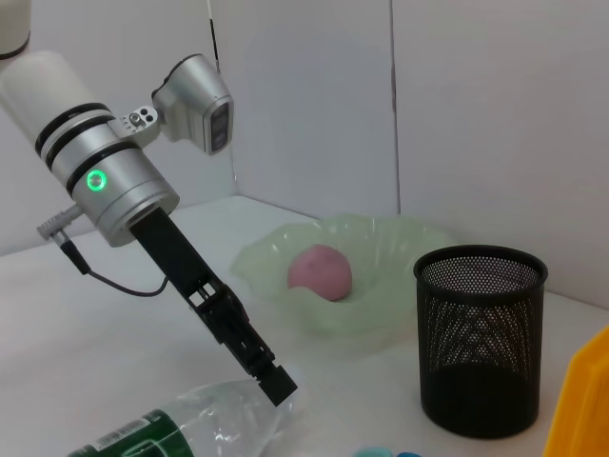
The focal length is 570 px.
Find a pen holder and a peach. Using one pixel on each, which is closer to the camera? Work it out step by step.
Pen holder: at (481, 333), depth ~ 34.9 cm
Peach: at (321, 271), depth ~ 56.9 cm
Comparison: 34.9 < 56.9
Answer: pen holder
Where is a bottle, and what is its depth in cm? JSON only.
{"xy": [182, 429], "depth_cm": 34.3}
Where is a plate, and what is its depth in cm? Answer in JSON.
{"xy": [381, 305], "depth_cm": 50.3}
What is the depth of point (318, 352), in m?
0.492
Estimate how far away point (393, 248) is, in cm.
62.9
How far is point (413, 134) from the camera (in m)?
0.634
